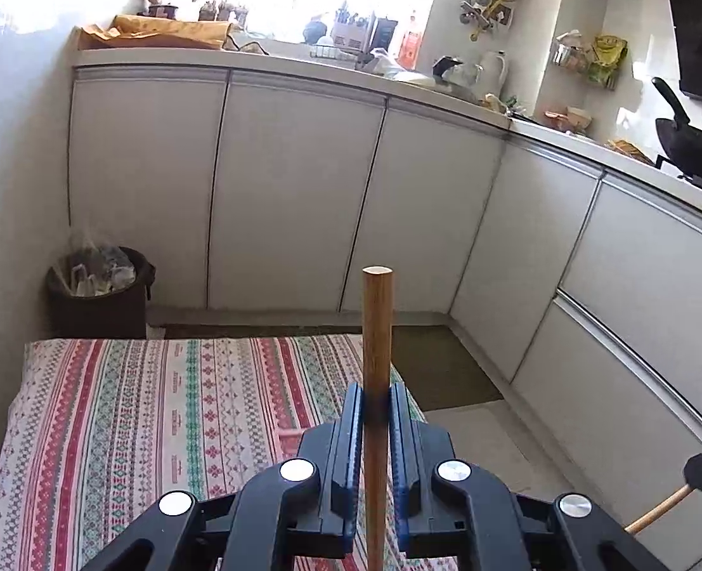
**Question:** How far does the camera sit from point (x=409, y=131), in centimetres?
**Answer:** 98 cm

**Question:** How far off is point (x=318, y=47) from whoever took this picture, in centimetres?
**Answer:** 119 cm

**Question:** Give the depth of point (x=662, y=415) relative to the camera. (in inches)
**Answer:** 22 in

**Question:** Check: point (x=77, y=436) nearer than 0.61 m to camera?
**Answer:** yep

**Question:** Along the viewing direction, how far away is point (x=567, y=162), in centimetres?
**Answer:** 84 cm

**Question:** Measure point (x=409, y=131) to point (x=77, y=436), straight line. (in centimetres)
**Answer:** 98 cm

